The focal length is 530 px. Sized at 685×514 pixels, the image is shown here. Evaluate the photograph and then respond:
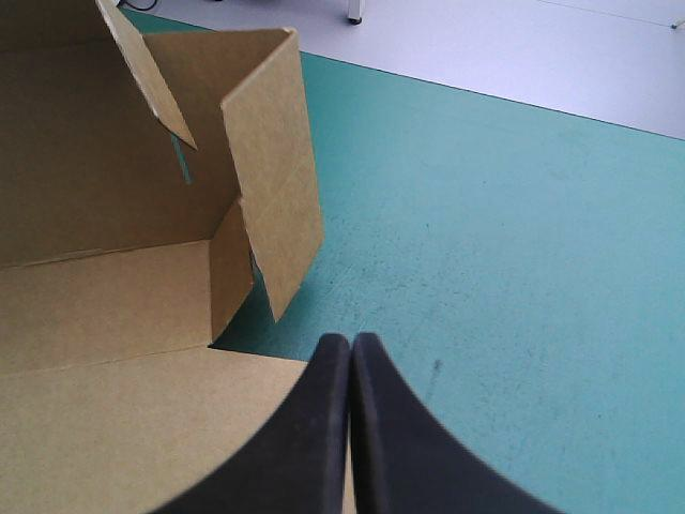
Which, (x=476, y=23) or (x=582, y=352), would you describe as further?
(x=476, y=23)

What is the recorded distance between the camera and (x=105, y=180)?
15.55 inches

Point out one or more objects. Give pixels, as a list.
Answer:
- lid (128, 428)

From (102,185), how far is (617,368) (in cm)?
44.4

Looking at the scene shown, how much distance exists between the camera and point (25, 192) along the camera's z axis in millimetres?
387

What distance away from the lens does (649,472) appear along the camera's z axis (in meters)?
0.41

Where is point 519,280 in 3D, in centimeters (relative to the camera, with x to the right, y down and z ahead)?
(16.8, 4.5, 49.9)

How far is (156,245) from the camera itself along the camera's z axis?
18.51 inches

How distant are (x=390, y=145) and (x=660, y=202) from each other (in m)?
0.29

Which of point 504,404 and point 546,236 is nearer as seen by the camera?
point 504,404

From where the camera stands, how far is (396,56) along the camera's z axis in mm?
680

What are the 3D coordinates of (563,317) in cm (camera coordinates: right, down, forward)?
(20.0, 7.7, 48.0)

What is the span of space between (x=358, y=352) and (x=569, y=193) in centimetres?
52.0

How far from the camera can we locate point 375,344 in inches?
4.42

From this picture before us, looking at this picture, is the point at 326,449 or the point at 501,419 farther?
the point at 501,419

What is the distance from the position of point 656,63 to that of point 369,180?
0.43m

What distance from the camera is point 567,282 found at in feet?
1.64

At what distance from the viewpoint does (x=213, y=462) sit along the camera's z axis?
35.9 cm
